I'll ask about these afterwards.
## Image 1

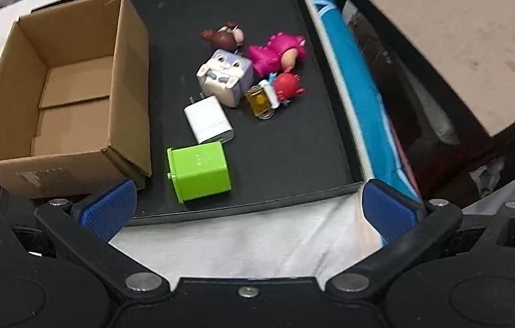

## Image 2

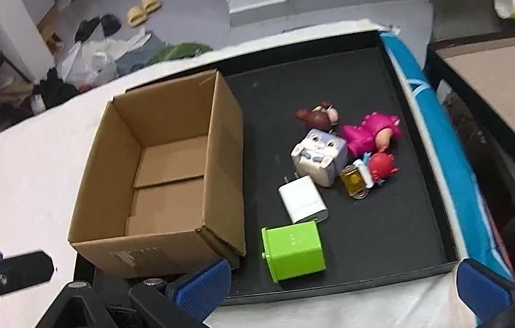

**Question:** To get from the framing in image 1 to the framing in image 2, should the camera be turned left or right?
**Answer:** Left

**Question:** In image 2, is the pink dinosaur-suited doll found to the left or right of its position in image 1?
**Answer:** Right

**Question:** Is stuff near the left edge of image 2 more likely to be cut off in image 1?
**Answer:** Yes

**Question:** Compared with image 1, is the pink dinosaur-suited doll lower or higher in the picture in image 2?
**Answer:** Lower

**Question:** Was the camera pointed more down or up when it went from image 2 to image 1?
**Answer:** Down

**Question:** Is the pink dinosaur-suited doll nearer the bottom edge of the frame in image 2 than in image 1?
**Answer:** Yes

